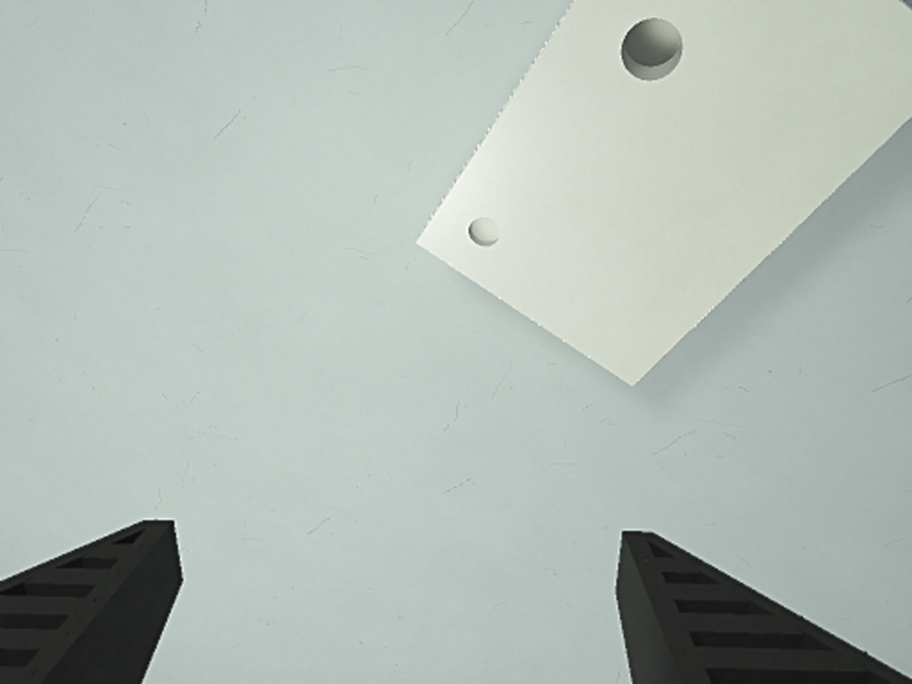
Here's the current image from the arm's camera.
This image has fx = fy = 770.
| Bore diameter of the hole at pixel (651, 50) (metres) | 0.021 meters |
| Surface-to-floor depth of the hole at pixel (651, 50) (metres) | 0.020 meters |
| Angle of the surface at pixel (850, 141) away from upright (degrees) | 90 deg |
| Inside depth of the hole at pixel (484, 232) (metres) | 0.005 meters |
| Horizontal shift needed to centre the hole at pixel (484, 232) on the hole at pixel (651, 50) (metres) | 0.093 meters |
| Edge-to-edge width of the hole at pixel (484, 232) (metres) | 0.013 meters |
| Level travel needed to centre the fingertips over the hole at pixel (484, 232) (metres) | 0.055 meters |
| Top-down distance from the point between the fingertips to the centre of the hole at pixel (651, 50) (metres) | 0.040 meters |
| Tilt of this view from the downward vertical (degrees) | 36 deg |
